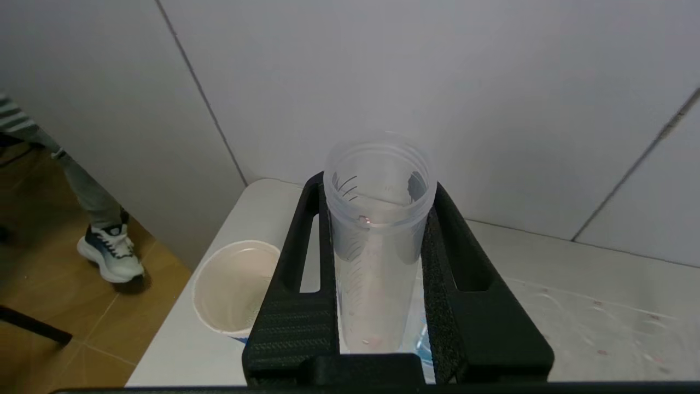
What is the distance between the camera and the point at (472, 344)? No need to be exact. Tell me briefly.
Approximately 66 mm.
distance camera the point at (60, 317)
No need to be exact. Tell me briefly.
Close to 1188 mm.
i need the depth for the point at (536, 103)
No need to be exact. Tell me briefly.
I'd estimate 269 mm.
Compare the depth of the point at (146, 346) and the point at (443, 117); which is closer to the camera? Tell me briefly.
The nearer one is the point at (443, 117).
Need to know if the point at (645, 74) is further from the camera than the point at (238, 311).
No
How far apart are the point at (238, 311) and the point at (472, 344) in real space, point to point? No need to be exact. Tell me briefly.
Roughly 272 mm.
Work out how far the point at (536, 103) is from the point at (146, 346). No need to be exact. Tell me briefly.
Somewhere around 1249 mm.
